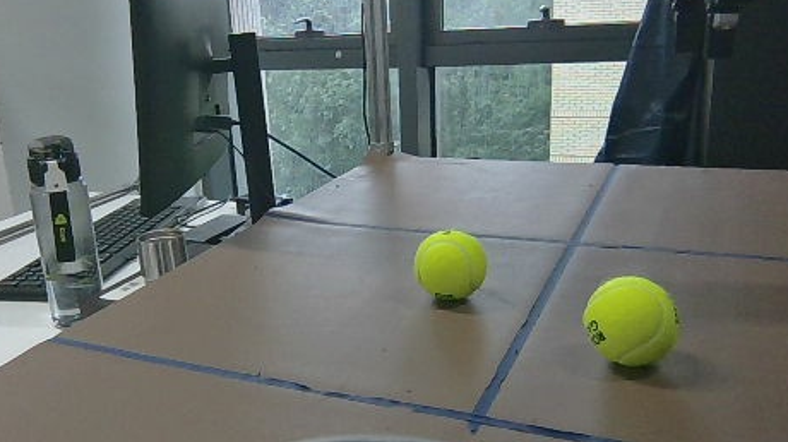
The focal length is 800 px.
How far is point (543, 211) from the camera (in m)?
1.023
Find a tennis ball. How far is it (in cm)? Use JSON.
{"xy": [631, 316], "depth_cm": 58.6}
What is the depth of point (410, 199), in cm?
112.2
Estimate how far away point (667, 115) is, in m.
2.241
